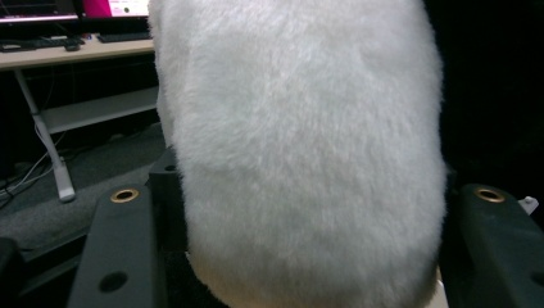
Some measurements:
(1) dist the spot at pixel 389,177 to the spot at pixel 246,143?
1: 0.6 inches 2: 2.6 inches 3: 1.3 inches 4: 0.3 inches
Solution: 3: 1.3 inches
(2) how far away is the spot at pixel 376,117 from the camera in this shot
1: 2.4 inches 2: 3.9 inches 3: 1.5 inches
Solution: 1: 2.4 inches
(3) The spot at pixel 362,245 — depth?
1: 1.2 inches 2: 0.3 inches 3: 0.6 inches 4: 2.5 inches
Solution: 4: 2.5 inches
